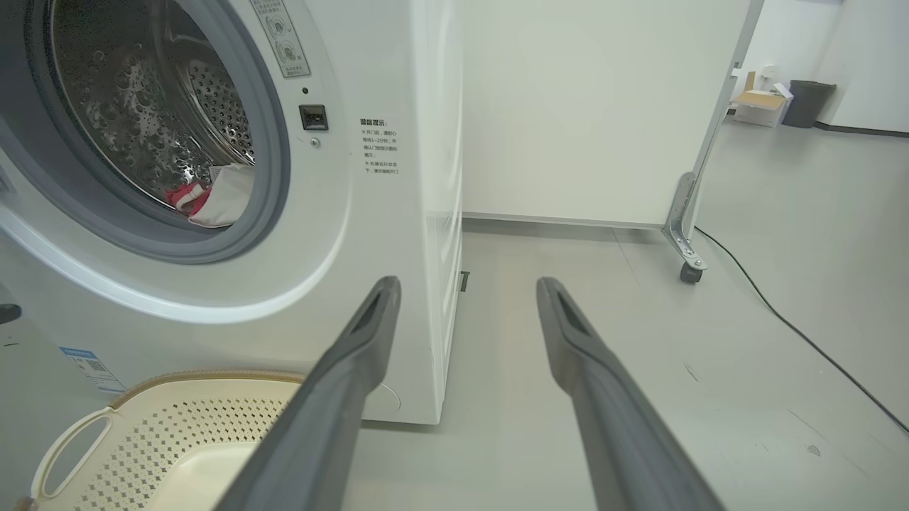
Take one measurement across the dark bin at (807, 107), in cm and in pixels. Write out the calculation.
True size: about 27.7 cm
Edges: (804, 127), (813, 81)
Size in pixels = sqrt((813 - 804)^2 + (127 - 81)^2) = 47 px
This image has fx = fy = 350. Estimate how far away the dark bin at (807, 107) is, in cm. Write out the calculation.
Depth = focal length * true size / size in pixels = 350 * 27.7 / 47 = 206.3 cm
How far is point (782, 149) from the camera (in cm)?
187.0
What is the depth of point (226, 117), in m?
0.656
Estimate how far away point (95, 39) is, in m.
0.429
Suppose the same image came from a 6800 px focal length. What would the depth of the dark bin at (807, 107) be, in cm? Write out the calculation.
Depth = focal length * true size / size in pixels = 6800 * 27.7 / 47 = 4007.7 cm
